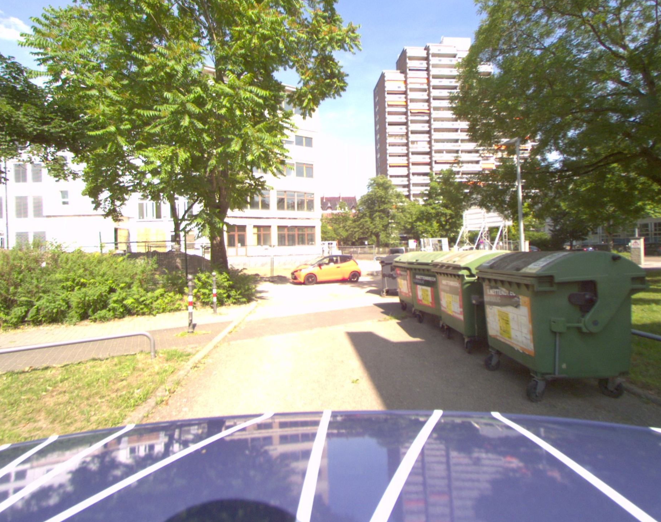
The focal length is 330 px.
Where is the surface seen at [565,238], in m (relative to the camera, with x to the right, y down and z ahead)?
(34.15, -3.27, 47.74)

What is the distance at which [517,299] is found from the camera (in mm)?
3222

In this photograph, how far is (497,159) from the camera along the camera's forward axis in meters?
15.1

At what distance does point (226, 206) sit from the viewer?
879cm

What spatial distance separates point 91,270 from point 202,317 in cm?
279

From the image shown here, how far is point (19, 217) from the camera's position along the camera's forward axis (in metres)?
38.3

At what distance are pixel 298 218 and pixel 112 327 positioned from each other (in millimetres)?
32638

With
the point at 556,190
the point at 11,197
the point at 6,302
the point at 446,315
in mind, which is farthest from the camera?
the point at 11,197

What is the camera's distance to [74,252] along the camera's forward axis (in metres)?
8.19

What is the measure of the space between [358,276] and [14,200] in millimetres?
44898

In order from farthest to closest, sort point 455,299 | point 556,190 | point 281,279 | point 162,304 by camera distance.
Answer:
point 281,279 > point 556,190 > point 162,304 > point 455,299

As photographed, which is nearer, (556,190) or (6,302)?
(6,302)

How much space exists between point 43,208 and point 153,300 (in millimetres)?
37708

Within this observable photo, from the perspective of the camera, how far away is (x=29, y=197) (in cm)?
3812

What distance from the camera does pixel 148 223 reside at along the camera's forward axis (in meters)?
39.2

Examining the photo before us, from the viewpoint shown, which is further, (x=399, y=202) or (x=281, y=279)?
(x=399, y=202)

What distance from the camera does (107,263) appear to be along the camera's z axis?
338 inches

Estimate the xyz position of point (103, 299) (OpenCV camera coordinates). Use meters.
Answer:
(-5.28, 0.88, 7.64)

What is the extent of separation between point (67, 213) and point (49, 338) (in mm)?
36888

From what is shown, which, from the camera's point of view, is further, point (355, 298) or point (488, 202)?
point (488, 202)

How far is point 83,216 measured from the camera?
35392 mm

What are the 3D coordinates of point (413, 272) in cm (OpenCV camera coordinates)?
(166, 22, 661)

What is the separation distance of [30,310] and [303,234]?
38.2 meters
